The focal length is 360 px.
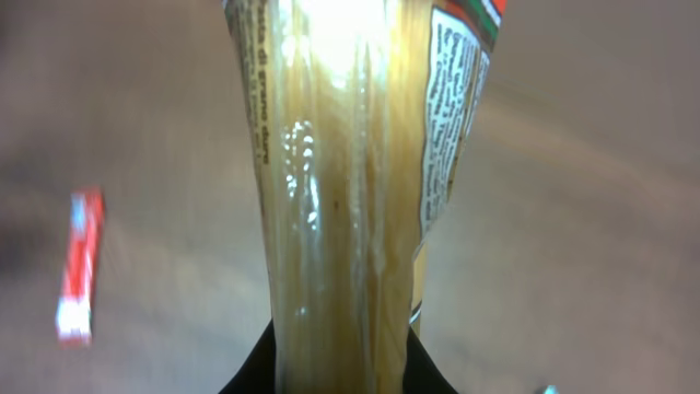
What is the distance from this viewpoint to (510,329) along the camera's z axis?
1.435ft

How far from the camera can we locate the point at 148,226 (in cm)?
43.3

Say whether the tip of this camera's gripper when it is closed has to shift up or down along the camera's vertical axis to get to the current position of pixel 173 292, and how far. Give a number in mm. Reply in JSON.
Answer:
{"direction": "down", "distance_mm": 79}

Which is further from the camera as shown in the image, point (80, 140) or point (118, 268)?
point (80, 140)

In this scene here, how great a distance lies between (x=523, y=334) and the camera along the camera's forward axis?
17.21 inches

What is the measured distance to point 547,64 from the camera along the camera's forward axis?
0.445 metres

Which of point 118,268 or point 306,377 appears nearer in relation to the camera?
point 306,377

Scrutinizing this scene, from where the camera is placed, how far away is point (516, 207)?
48.7cm

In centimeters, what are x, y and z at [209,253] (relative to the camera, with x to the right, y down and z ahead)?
(-16.7, 7.0, 43.1)

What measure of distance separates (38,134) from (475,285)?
59.4 cm

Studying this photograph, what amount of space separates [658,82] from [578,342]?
0.326 meters

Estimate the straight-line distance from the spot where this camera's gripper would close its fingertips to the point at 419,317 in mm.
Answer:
366

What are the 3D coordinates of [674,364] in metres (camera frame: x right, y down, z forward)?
(0.412, 0.213, 0.444)

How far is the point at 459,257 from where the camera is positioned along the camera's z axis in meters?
0.459

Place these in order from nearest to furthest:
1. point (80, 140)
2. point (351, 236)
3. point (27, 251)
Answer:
1. point (351, 236)
2. point (27, 251)
3. point (80, 140)

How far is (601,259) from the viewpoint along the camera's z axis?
18.74 inches

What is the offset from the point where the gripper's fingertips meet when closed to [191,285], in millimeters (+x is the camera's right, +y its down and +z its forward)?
(-183, 71, 323)

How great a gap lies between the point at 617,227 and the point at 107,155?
2.283 ft

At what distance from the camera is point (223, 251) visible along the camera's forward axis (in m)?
0.433

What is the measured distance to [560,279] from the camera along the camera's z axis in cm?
46.3

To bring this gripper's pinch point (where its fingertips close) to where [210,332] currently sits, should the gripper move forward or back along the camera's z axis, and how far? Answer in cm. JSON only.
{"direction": "forward", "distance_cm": 31.0}

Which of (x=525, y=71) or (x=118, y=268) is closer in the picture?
(x=118, y=268)

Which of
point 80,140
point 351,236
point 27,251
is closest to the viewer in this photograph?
point 351,236

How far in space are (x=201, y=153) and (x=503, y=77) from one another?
1.395 feet

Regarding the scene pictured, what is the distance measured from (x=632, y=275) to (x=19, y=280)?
2.506 ft

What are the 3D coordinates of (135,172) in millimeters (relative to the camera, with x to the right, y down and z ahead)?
(-271, -30, 452)

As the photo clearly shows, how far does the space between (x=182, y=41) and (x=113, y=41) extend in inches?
3.75
